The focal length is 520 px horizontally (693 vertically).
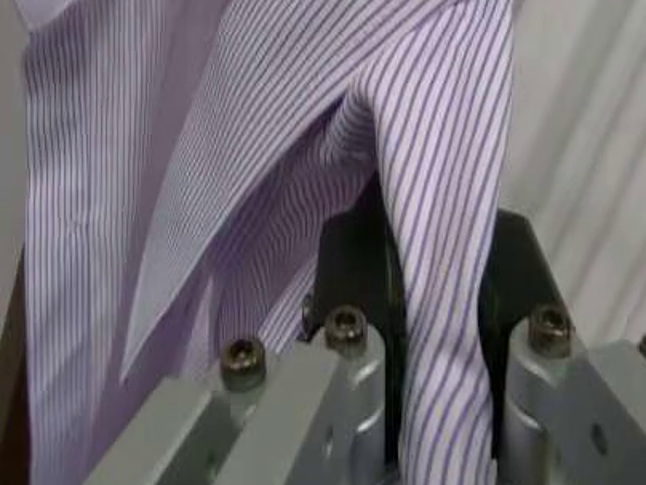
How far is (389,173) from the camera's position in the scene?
0.11 meters

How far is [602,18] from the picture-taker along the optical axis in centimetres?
46.9

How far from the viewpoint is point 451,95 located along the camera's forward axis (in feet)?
0.36

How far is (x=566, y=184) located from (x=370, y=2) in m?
0.44

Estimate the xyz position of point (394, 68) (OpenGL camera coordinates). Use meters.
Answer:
(0.016, 0.029, -0.115)

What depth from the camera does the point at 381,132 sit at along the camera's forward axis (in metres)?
0.11

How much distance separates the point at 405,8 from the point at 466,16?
1.4cm

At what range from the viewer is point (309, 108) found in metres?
0.13

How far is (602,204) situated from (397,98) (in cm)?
43.4

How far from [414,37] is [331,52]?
2.1cm

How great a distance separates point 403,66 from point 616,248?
0.43 m

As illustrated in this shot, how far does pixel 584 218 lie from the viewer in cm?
47.9

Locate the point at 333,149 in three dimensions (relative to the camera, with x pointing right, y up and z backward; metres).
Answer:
(0.003, 0.018, -0.131)

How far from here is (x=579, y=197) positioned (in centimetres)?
48.3

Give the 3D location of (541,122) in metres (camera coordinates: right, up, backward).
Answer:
(0.225, 0.092, -0.512)

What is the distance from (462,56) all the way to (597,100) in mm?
433

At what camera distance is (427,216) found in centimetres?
10.8

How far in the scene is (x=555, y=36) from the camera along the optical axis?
0.50 metres
